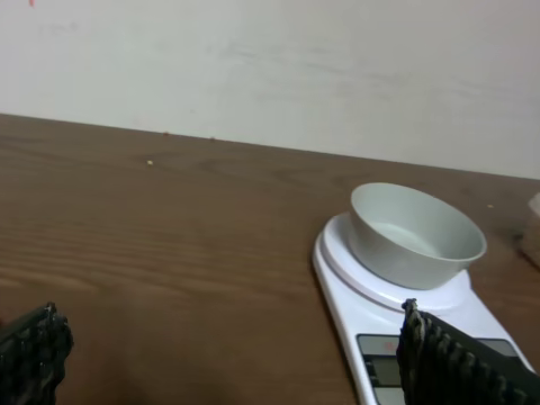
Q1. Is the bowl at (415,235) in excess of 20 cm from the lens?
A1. Yes.

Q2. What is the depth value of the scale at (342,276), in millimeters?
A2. ~332 mm.

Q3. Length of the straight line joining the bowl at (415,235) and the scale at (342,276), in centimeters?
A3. ~11.0 cm.

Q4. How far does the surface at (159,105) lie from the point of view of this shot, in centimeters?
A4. ~56.7 cm.

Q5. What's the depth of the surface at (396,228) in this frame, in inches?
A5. ~15.6 in.

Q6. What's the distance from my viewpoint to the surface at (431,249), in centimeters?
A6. ~38.1 cm.

